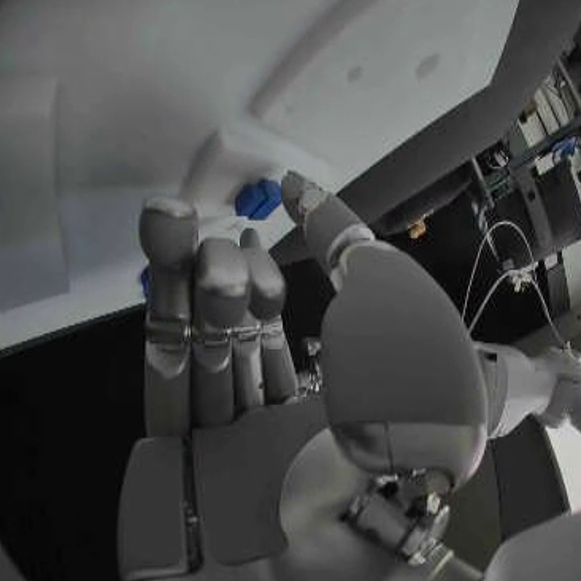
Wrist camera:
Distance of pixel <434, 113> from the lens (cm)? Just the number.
12.9
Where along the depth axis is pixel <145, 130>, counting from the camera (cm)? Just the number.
6.2
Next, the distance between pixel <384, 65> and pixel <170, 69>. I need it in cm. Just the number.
9.0
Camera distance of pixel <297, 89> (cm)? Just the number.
7.1
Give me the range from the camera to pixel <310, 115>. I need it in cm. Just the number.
8.8
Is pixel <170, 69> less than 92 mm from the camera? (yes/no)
Yes
